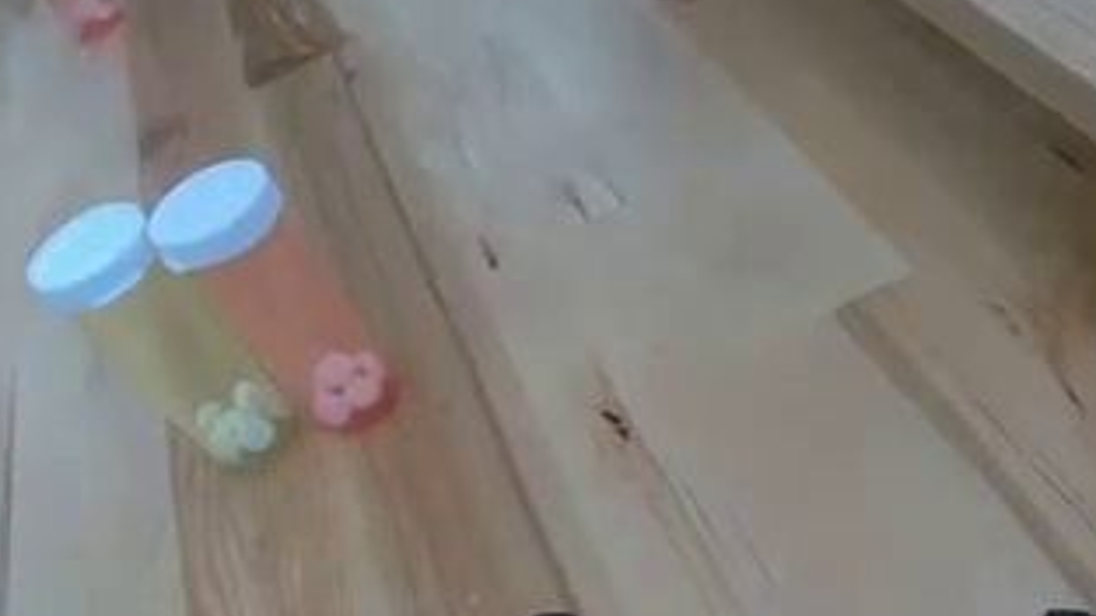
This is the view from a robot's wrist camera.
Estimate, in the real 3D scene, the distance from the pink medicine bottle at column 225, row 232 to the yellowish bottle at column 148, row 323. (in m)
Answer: I get 0.034 m.
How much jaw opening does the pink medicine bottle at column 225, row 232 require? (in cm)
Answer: Just about 2.3 cm.
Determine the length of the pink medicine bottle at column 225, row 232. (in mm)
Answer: 64 mm.
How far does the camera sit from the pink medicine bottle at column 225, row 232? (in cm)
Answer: It's roughly 22.4 cm from the lens.
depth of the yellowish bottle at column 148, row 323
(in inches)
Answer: Its depth is about 9.5 in.
